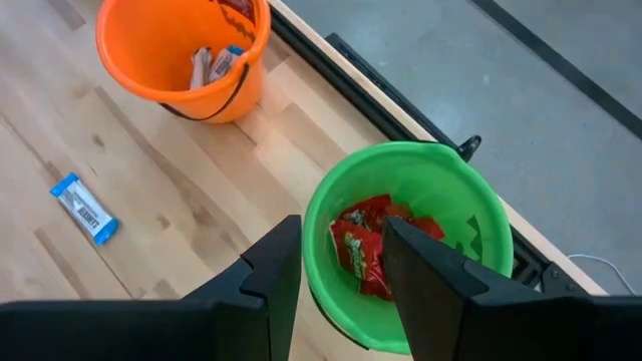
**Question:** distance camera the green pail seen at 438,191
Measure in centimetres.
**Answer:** 31.4 centimetres, roughly.

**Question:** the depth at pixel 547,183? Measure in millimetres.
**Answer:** 1237 millimetres, roughly.

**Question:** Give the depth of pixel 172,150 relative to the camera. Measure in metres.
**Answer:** 0.422 metres from the camera.

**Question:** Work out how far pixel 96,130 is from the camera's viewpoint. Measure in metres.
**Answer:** Its depth is about 0.430 metres.

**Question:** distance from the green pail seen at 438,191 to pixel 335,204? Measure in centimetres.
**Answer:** About 10.0 centimetres, straight-line.

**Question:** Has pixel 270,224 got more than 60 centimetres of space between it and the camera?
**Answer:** no

